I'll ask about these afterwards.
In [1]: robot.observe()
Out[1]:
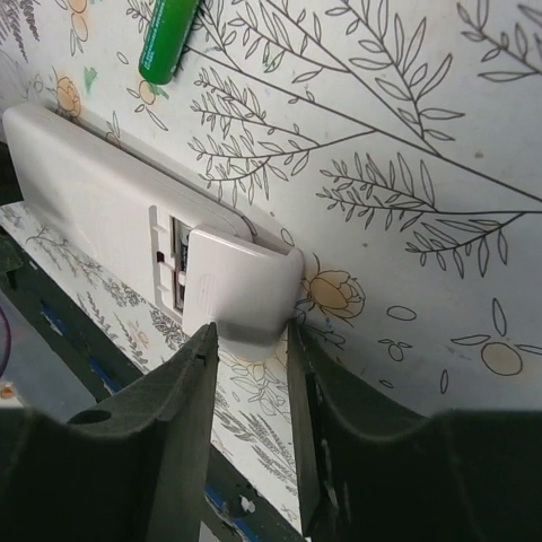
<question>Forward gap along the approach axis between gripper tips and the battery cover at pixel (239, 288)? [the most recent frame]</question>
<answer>That'd be 0.5 centimetres.</answer>
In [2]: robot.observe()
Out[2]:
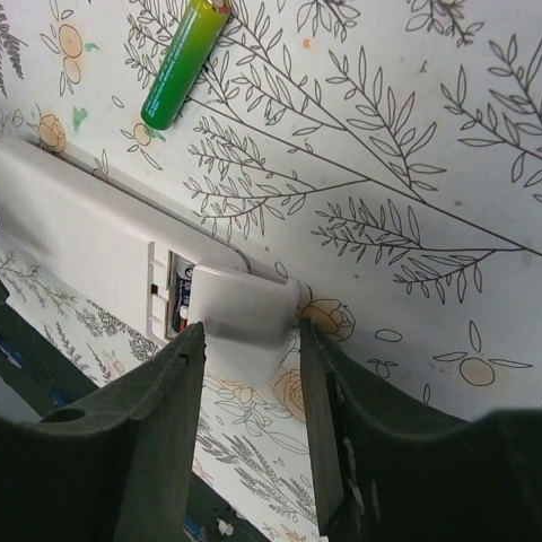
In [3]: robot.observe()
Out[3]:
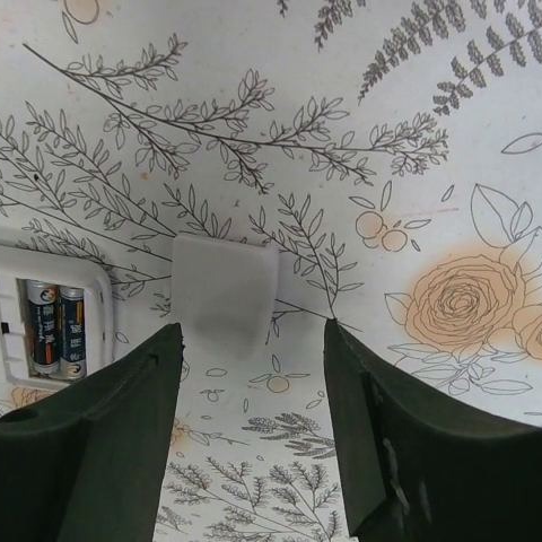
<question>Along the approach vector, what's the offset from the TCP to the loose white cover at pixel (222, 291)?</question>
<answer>1.6 centimetres more.</answer>
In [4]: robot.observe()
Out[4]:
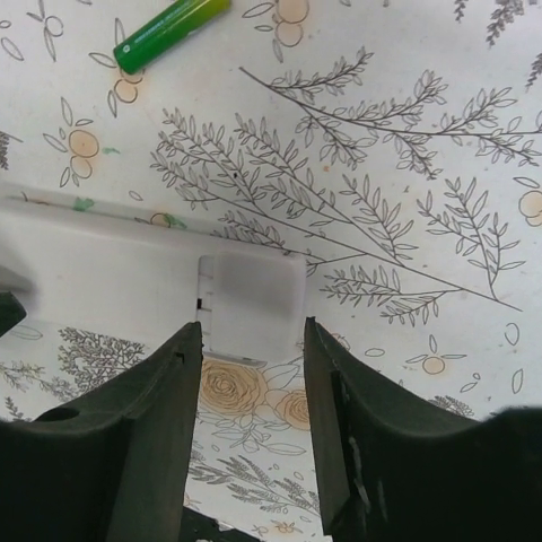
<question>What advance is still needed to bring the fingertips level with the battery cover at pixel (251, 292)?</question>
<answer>2.7 centimetres more.</answer>
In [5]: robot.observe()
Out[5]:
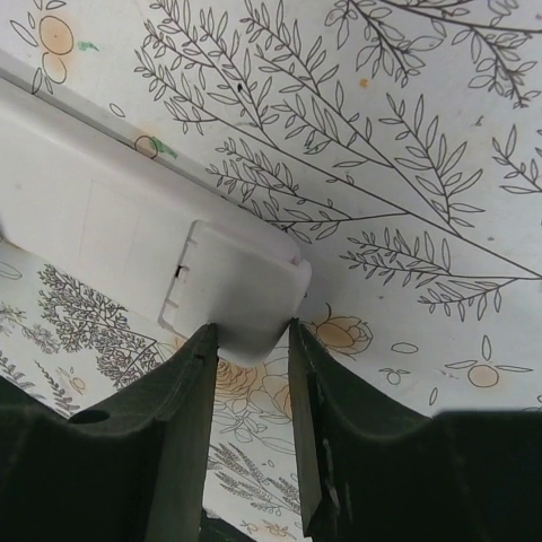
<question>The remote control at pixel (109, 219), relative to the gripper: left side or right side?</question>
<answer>Looks like left.</answer>
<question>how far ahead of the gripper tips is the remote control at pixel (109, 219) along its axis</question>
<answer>The remote control at pixel (109, 219): 2.3 centimetres.</answer>
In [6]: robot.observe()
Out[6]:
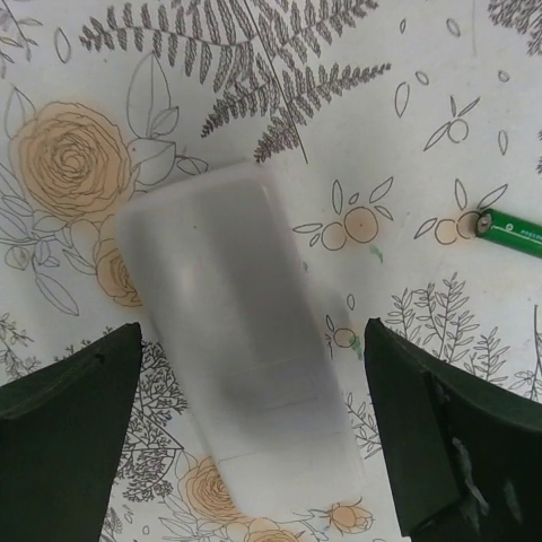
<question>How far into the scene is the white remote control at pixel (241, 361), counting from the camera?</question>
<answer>I'd say 14.9 centimetres.</answer>
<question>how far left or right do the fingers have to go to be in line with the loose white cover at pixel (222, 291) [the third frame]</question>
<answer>It comes to 1.1 centimetres left.</answer>
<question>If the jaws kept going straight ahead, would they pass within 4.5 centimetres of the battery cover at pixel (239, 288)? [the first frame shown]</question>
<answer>yes</answer>
